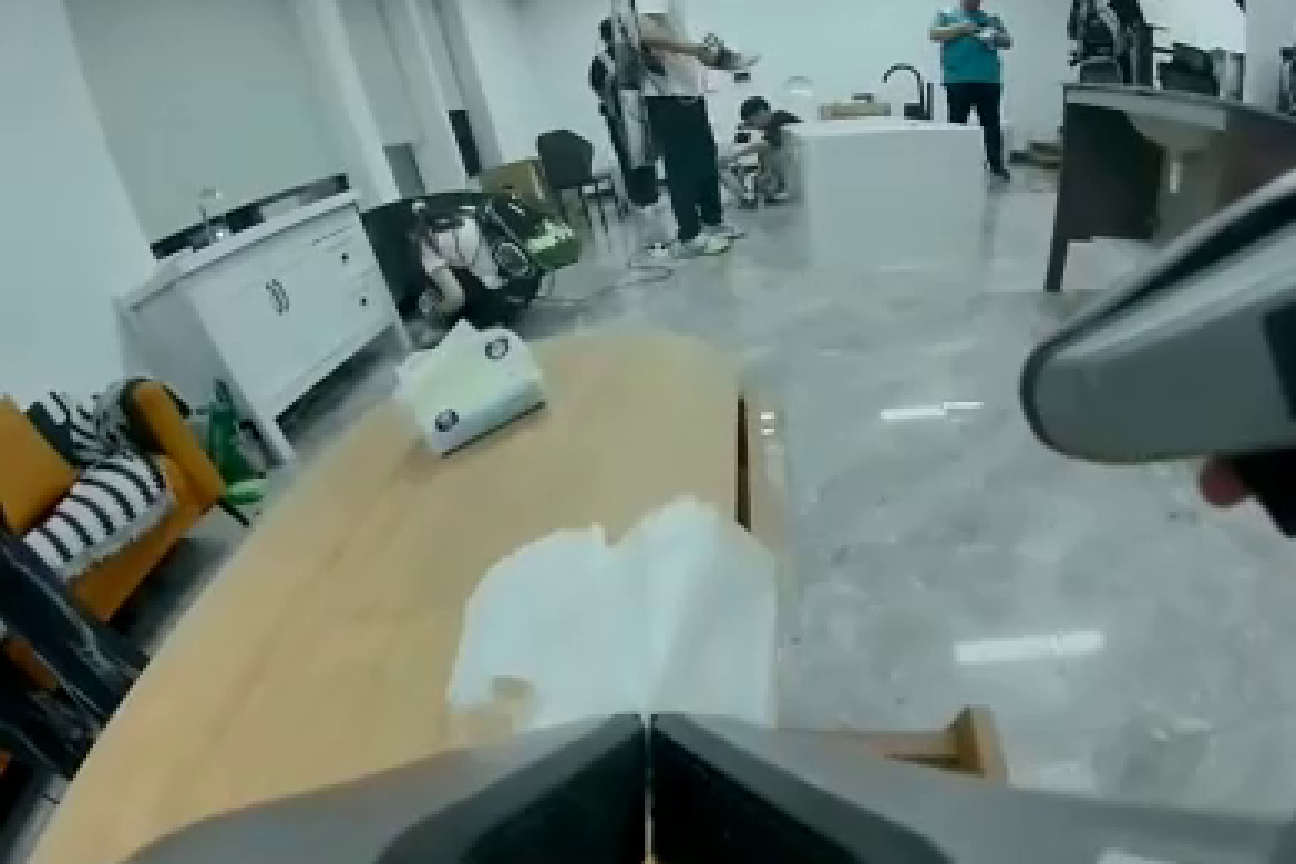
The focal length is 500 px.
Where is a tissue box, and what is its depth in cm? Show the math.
Pixel: (476, 393)
Opposite edges: (409, 410), (531, 349)
Apparent span = sqrt((531 - 409)^2 + (410 - 349)^2) = 136 px
Actual span: about 13.5 cm
Depth = focal length * actual span / apparent span = 500 * 13.5 / 136 = 49.6 cm
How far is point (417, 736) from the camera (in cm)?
24.5
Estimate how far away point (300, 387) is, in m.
1.653
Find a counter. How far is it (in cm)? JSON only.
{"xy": [918, 167], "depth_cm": 162.2}
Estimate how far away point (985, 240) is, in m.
1.945
